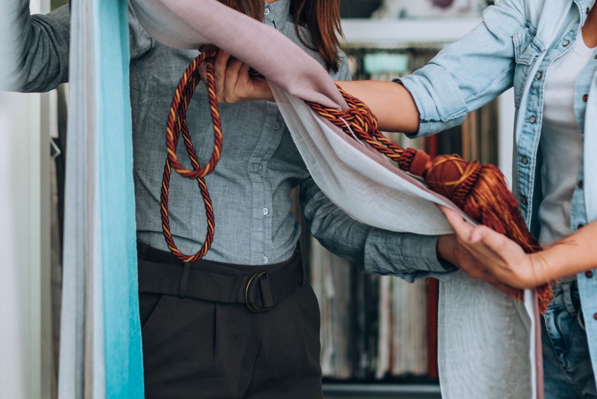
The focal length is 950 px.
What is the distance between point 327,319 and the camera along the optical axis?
342 cm

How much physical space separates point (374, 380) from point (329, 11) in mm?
2210

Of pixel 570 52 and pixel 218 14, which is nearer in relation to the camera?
pixel 218 14

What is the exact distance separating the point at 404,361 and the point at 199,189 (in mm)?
2263

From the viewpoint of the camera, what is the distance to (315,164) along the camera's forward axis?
1.27m

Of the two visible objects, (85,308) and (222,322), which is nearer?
(85,308)

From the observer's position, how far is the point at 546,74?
1.32 meters

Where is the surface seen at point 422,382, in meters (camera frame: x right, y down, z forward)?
(0.44, 0.65, 3.48)

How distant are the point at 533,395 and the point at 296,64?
499mm

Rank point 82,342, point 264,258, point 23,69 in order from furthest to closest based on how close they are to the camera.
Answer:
1. point 264,258
2. point 23,69
3. point 82,342

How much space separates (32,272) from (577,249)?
0.92 metres

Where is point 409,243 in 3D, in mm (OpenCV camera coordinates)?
(154, 60, 1339)

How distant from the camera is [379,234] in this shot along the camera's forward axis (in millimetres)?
1387

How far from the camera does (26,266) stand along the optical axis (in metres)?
1.58

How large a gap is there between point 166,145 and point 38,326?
1.78 ft

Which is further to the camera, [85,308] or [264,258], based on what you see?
[264,258]

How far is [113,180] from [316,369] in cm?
57

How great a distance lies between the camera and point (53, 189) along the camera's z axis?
177 cm

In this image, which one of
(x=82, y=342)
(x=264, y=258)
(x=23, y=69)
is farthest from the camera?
(x=264, y=258)

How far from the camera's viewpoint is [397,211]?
1.26 meters

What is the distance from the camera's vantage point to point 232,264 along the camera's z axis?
1.31m

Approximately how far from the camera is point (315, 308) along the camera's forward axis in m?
1.46

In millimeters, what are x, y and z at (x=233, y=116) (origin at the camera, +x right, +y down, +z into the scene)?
(-94, -118, 1340)
